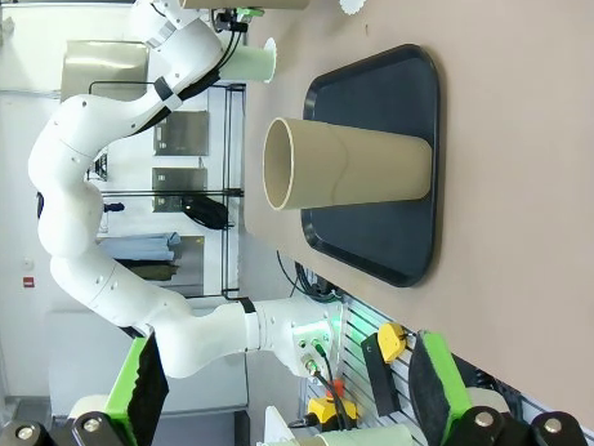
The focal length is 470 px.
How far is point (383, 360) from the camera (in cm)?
79.6
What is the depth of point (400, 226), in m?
0.512
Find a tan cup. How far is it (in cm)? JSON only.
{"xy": [320, 164], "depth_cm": 39.8}
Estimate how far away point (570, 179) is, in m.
0.298
